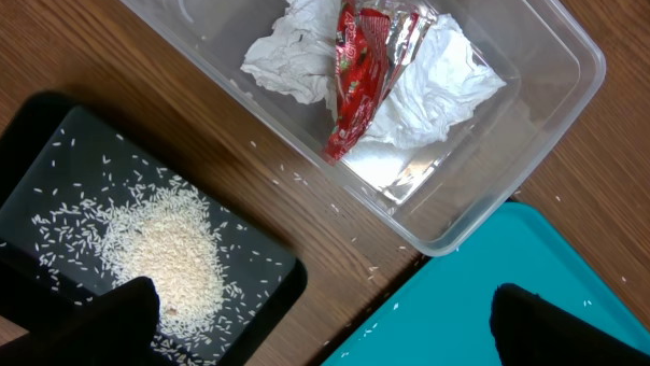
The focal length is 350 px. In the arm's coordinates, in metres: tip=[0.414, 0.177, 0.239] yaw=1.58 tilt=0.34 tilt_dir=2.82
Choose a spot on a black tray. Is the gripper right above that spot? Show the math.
Black tray: at (45, 139)
Going straight down, the gripper lands at: (296, 173)
Gap right in the picture ≈ -0.221 m
Gap up in the picture ≈ 0.033 m
Picture right, in the arm's axes = (cos(yaw), sin(yaw)) = (cos(1.58), sin(1.58)) = (-0.009, 1.000)
Picture up, in the arm's axes = (-sin(yaw), cos(yaw)) = (-1.000, -0.009)
Move = gap right × picture right + gap up × picture up = -0.221 × (-0.009, 1.000) + 0.033 × (-1.000, -0.009) = (-0.031, -0.221) m
Goal = tip + move = (0.414, 0.177) + (-0.031, -0.221) = (0.383, -0.044) m
Distance to move = √((-0.031)² + (-0.221)²) = 0.223 m
Lined up (within 0.02 m)? 0.223 ≥ 0.02, so no
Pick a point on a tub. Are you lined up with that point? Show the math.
Tub: at (540, 44)
Going straight down, the gripper lands at: (296, 173)
Gap right in the picture ≈ 0.185 m
Gap up in the picture ≈ 0.109 m
Picture right, in the arm's axes = (cos(yaw), sin(yaw)) = (cos(1.58), sin(1.58)) = (-0.009, 1.000)
Picture up, in the arm's axes = (-sin(yaw), cos(yaw)) = (-1.000, -0.009)
Move = gap right × picture right + gap up × picture up = 0.185 × (-0.009, 1.000) + 0.109 × (-1.000, -0.009) = (-0.111, 0.184) m
Goal = tip + move = (0.414, 0.177) + (-0.111, 0.184) = (0.303, 0.361) m
Distance to move = √((-0.111)² + 0.184²) = 0.215 m
Lined up (within 0.02 m)? 0.215 ≥ 0.02, so no
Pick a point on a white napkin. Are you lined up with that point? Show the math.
White napkin: at (433, 97)
Going straight down, the gripper lands at: (296, 173)
Gap right in the picture ≈ 0.120 m
Gap up in the picture ≈ 0.072 m
Picture right, in the arm's axes = (cos(yaw), sin(yaw)) = (cos(1.58), sin(1.58)) = (-0.009, 1.000)
Picture up, in the arm's axes = (-sin(yaw), cos(yaw)) = (-1.000, -0.009)
Move = gap right × picture right + gap up × picture up = 0.120 × (-0.009, 1.000) + 0.072 × (-1.000, -0.009) = (-0.073, 0.119) m
Goal = tip + move = (0.414, 0.177) + (-0.073, 0.119) = (0.341, 0.296) m
Distance to move = √((-0.073)² + 0.119²) = 0.140 m
Lined up (within 0.02 m)? 0.140 ≥ 0.02, so no
